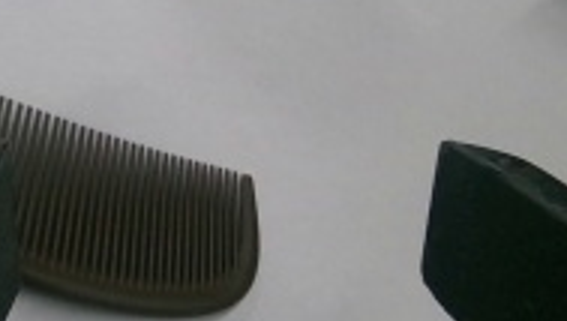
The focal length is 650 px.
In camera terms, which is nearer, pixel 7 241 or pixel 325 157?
pixel 7 241

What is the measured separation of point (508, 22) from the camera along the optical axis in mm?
346

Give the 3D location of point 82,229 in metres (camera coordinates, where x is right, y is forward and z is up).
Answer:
(-0.053, 0.166, -0.018)

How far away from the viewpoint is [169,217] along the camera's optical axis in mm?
183

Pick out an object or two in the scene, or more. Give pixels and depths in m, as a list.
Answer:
- comb [91,214]: 0.169 m

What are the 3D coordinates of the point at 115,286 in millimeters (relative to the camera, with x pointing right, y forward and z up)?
(-43, 162, -33)

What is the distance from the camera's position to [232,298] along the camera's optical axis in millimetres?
183

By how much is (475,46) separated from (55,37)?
0.659 feet

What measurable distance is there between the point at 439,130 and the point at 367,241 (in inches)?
2.79

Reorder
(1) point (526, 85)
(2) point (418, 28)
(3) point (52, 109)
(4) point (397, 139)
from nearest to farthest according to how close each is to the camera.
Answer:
1. (3) point (52, 109)
2. (4) point (397, 139)
3. (2) point (418, 28)
4. (1) point (526, 85)

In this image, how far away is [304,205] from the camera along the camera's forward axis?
0.716 feet

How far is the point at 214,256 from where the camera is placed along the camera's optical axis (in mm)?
186

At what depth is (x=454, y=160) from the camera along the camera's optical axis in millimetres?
105

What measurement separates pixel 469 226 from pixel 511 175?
1.0cm

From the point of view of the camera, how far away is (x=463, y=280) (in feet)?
0.335

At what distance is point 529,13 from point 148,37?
0.225m

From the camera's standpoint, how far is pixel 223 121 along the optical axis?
0.704ft

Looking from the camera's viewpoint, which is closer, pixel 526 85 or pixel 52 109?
pixel 52 109
